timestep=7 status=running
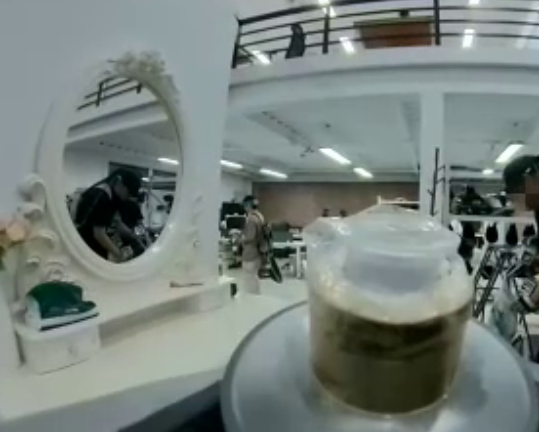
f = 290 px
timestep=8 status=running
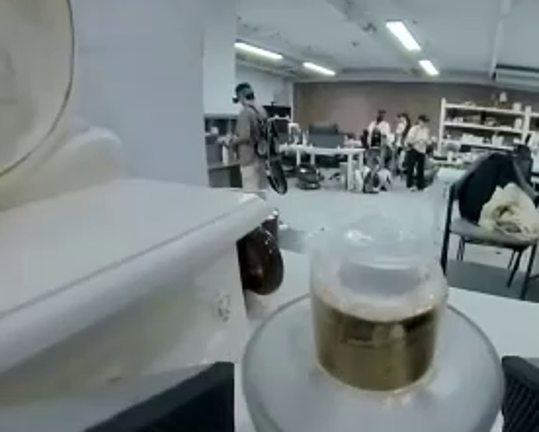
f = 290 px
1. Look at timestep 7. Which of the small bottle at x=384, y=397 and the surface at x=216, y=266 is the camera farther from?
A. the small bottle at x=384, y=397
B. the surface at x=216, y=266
B
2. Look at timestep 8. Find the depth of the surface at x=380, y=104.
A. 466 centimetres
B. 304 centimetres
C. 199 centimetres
A
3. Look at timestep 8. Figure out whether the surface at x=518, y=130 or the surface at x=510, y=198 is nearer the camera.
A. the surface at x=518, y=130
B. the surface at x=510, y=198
B
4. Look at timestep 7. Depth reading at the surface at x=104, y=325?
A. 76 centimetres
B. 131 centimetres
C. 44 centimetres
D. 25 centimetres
A
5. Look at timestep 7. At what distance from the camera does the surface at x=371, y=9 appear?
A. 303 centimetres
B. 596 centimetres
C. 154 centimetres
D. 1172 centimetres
A
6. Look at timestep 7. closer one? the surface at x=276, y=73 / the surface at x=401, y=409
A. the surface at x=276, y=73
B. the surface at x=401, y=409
B
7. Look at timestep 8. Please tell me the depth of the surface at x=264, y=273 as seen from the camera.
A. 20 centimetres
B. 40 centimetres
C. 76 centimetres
A
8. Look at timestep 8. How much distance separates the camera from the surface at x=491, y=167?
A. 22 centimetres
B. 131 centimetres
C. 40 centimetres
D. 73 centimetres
B
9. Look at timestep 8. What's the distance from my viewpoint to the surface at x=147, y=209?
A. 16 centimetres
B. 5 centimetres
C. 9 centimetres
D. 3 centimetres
A
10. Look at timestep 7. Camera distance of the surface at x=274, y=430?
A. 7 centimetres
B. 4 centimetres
A
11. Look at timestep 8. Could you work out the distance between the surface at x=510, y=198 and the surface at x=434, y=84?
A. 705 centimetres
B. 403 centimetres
B
